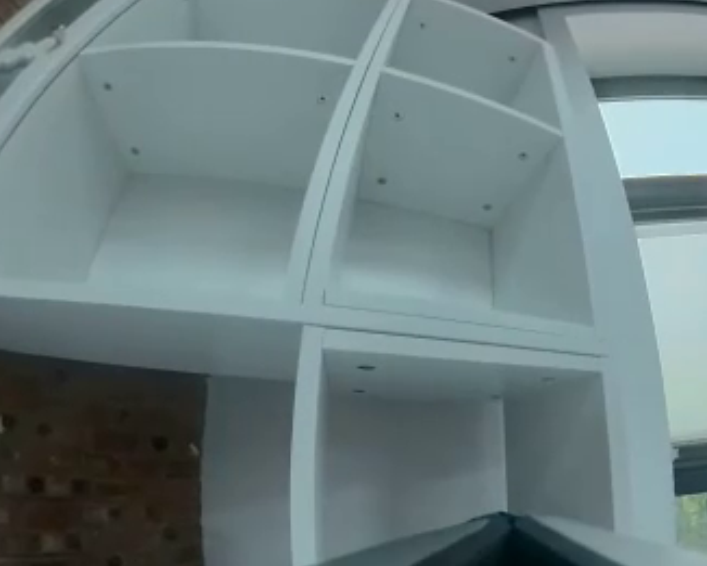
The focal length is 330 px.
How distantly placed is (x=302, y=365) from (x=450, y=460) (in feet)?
0.97

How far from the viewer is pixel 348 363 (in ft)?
0.87

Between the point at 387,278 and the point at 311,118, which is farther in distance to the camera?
the point at 387,278

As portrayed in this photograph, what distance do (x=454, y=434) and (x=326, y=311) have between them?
0.964 ft

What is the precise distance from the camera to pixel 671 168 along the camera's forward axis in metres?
0.77

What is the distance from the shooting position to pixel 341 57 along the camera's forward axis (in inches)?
15.17

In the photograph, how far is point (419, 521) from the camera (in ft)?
1.20

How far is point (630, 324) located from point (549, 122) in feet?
1.16

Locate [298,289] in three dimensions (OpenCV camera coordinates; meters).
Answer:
(-0.040, 0.004, 0.254)

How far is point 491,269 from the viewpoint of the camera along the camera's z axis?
21.41 inches

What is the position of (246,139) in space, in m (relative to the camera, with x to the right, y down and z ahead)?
(-0.166, -0.209, 0.512)

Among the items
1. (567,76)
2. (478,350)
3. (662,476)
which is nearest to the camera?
(478,350)

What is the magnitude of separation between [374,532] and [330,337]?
306 millimetres

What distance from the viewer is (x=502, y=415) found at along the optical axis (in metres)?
0.42

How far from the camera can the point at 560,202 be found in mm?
357

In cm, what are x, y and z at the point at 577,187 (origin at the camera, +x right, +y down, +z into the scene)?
(25.7, -13.0, 33.4)

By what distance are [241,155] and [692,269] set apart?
1203 mm

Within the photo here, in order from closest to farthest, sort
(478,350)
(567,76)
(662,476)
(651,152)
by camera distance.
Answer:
(478,350)
(662,476)
(567,76)
(651,152)

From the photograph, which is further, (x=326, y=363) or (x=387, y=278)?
(x=387, y=278)

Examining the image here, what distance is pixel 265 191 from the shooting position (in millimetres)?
584

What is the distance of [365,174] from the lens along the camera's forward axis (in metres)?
0.53

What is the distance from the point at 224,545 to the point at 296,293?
0.52 meters
